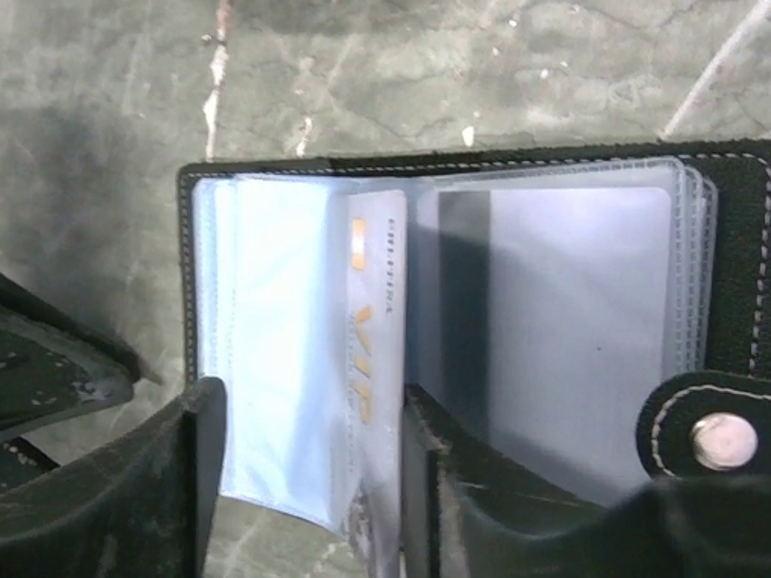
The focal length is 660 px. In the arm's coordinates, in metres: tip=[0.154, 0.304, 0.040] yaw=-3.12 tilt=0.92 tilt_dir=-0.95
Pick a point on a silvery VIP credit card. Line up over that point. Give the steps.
Silvery VIP credit card: at (373, 365)
Spot straight below the gripper: (325, 392)
Error right in the picture ~ 0.015 m
Error up in the picture ~ 0.010 m
Picture right, in the arm's axes = (cos(yaw), sin(yaw)) = (cos(-3.12), sin(-3.12)) = (-1.000, -0.022)
Picture up, in the arm's axes = (-sin(yaw), cos(yaw)) = (0.022, -1.000)
Move = error right * picture right + error up * picture up = 0.015 * (-1.000, -0.022) + 0.010 * (0.022, -1.000) = (-0.015, -0.010) m
Goal = tip + move = (0.154, 0.304) + (-0.015, -0.010) = (0.139, 0.294) m
Distance to move = sqrt((-0.015)**2 + (-0.010)**2) = 0.018 m
Lined up before moving (within 0.02 m)? 0.018 < 0.02, so yes
